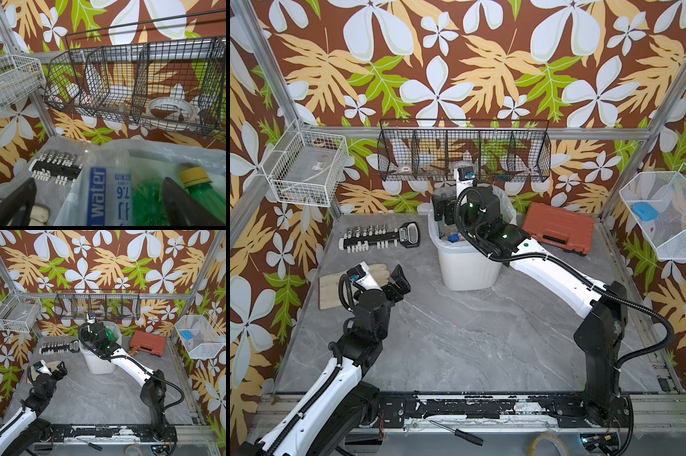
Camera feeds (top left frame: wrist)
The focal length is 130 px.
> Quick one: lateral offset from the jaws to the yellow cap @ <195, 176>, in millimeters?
right 120 mm
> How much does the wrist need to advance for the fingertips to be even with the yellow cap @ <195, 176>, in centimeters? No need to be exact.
4 cm
